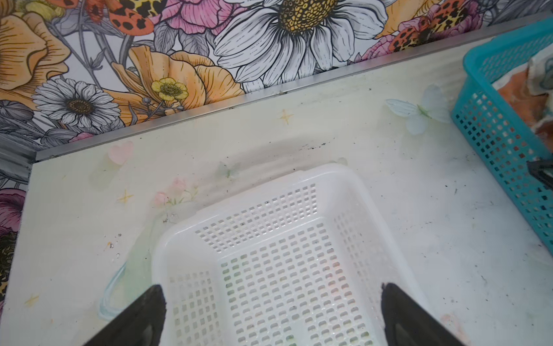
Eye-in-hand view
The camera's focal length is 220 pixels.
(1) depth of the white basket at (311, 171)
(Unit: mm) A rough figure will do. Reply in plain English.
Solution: About 278 mm from the camera.
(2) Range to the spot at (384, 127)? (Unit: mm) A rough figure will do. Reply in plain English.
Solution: Around 403 mm.
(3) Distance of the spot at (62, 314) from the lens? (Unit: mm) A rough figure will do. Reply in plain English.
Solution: Looks like 338 mm.
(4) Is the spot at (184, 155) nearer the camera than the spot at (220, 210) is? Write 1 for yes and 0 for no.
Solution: 0
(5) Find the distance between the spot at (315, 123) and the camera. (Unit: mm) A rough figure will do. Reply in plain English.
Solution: The depth is 420 mm.
